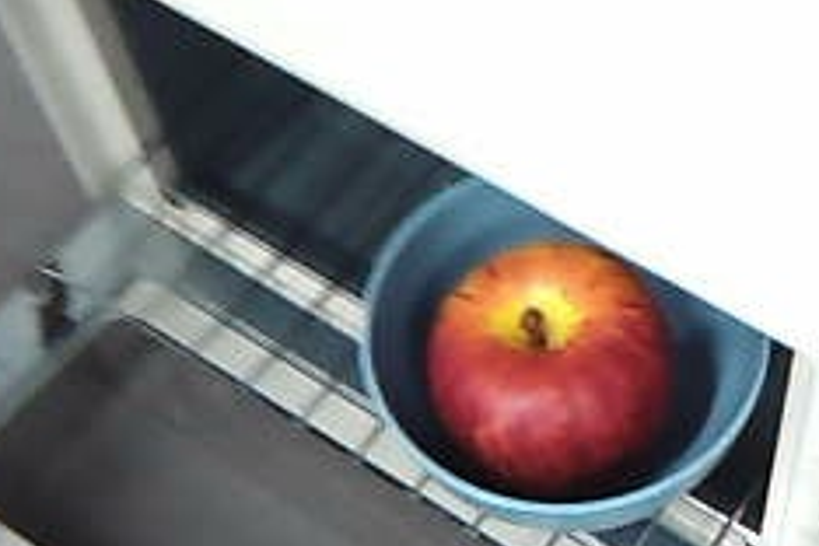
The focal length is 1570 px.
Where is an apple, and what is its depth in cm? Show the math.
Pixel: (547, 348)
Edge pixels: (549, 243), (549, 498)
Apparent size = 498 - 243 = 255 px
Actual size ~ 7.5 cm
Depth = focal length * actual size / apparent size = 1570 * 7.5 / 255 = 46.2 cm
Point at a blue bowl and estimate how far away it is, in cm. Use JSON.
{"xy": [470, 218], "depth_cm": 47.0}
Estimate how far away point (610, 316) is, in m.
0.448
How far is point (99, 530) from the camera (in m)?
0.585
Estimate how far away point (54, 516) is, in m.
0.588
